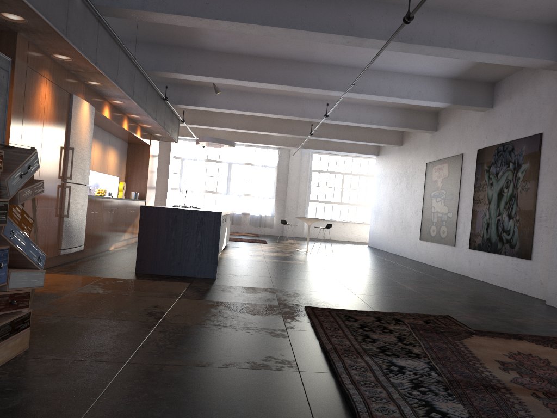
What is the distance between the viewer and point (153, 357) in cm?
320

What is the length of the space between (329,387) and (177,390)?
35.3 inches

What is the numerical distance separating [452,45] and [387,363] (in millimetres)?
4932

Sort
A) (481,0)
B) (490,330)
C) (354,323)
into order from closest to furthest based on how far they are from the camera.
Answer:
(354,323) → (490,330) → (481,0)

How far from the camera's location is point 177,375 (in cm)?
291

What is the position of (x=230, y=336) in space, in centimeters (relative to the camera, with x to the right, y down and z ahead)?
(-55, 94, 390)

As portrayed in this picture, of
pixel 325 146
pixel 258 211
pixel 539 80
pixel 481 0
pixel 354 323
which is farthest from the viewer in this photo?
pixel 258 211

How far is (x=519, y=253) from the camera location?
27.3ft

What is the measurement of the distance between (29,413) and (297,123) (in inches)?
532

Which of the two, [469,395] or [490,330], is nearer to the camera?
[469,395]

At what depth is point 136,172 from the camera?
12127 millimetres

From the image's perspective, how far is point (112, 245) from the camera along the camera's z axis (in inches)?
381

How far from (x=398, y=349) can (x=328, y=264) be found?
635cm

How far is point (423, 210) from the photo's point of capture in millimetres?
13099

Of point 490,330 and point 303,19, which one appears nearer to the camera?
point 490,330

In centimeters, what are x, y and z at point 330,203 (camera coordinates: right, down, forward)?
(141, -72, 2124)

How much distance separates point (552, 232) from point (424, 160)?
650 cm

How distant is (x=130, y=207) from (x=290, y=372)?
27.9 ft

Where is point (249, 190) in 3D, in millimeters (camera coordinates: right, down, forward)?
(-2111, -1260, 20714)

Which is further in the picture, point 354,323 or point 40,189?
point 354,323

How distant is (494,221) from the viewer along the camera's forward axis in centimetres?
928

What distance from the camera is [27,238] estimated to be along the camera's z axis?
10.2ft

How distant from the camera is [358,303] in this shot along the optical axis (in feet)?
19.2
